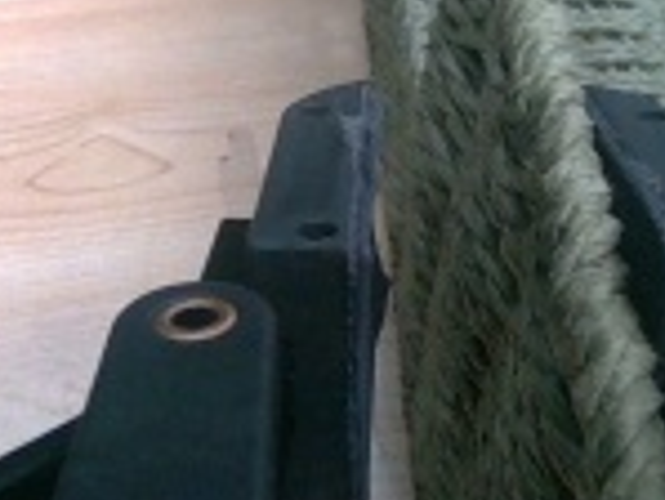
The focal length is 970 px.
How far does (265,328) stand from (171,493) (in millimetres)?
17

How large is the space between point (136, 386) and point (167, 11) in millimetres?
195

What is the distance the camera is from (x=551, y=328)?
0.271ft

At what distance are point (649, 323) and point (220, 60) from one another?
0.177m

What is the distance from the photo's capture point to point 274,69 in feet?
0.779

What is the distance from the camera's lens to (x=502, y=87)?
92mm

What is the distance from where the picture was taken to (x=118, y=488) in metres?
0.059

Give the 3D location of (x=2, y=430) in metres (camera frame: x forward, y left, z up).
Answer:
(0.189, 0.062, -0.033)

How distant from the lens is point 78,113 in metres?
0.229

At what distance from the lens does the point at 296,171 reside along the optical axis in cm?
9.1

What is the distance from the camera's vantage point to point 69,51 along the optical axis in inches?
9.42

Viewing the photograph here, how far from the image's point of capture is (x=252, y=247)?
81 mm

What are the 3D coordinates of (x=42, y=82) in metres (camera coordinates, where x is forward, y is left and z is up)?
(0.233, 0.070, 0.041)

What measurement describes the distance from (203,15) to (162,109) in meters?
0.032

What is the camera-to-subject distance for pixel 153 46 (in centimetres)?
24.0

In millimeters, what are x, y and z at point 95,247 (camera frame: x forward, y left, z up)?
(210, 50, 1)

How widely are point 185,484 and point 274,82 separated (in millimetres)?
185

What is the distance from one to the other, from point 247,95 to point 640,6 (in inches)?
4.09
